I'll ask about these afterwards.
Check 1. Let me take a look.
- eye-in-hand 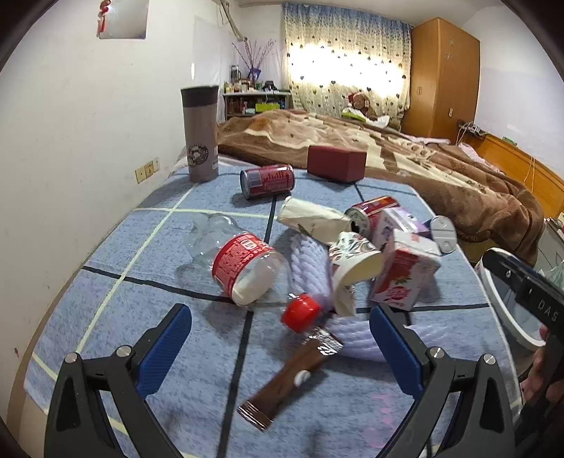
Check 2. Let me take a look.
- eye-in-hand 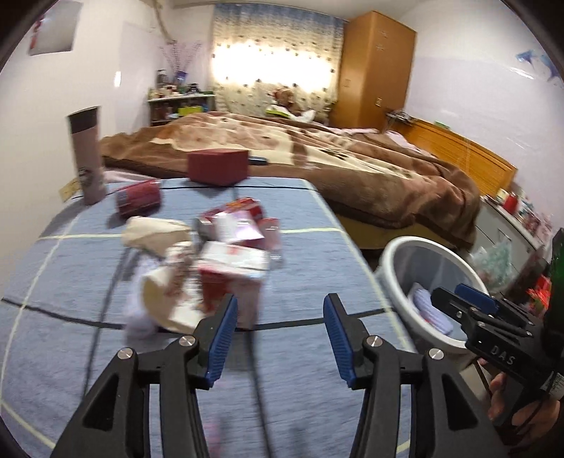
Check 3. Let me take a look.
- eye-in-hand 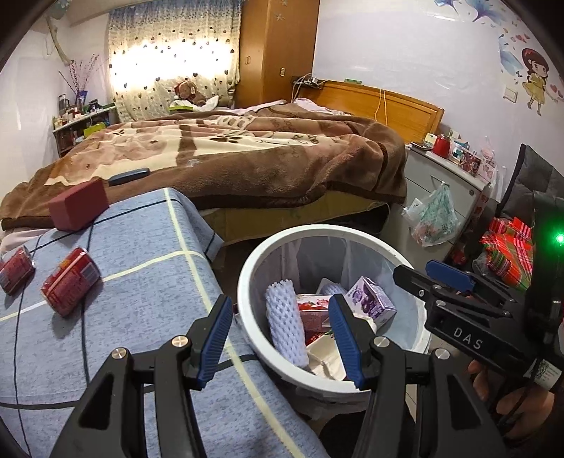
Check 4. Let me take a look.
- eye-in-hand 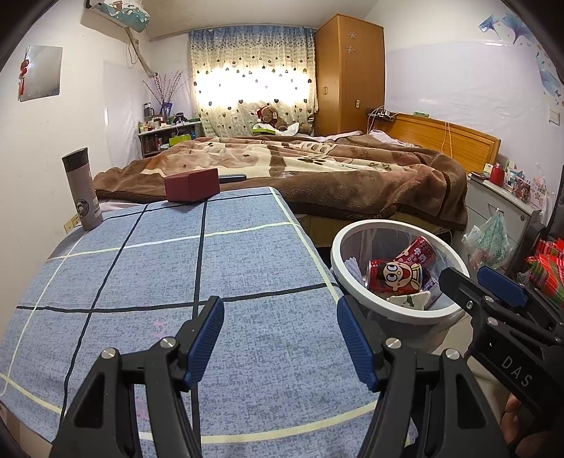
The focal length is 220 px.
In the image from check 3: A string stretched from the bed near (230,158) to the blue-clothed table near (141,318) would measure 53.4 centimetres.
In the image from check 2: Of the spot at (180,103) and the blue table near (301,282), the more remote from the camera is the spot at (180,103).
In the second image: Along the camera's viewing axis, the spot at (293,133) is 119.5 centimetres out.
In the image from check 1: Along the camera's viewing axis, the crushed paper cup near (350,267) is 15.7 centimetres out.
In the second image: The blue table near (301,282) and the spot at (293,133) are 113.7 centimetres apart.
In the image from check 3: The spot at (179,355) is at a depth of 6.4 centimetres.
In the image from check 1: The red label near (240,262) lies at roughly 16.7 centimetres from the camera.
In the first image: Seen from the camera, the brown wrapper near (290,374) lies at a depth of 12.3 centimetres.
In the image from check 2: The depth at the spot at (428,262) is 36.2 centimetres.
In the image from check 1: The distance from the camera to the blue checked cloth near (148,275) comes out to 21.2 centimetres.
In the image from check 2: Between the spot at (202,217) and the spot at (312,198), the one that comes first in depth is the spot at (202,217).
